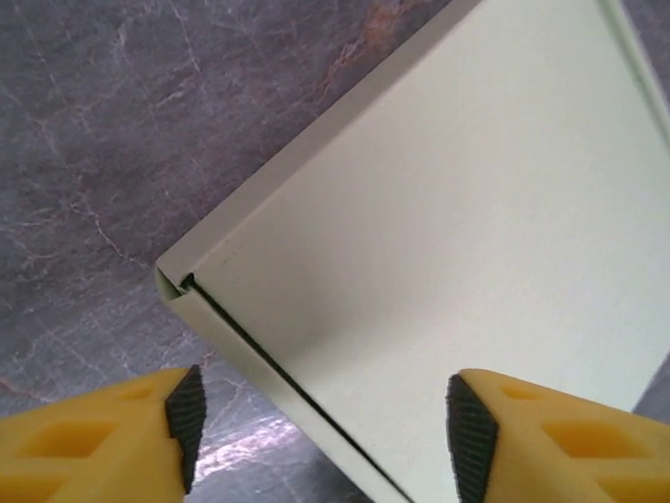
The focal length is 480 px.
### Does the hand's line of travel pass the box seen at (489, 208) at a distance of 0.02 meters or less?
No

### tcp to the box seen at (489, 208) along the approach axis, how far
Around 4.8 centimeters

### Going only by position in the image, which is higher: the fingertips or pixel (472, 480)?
The fingertips

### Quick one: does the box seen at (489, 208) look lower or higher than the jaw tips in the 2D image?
Higher

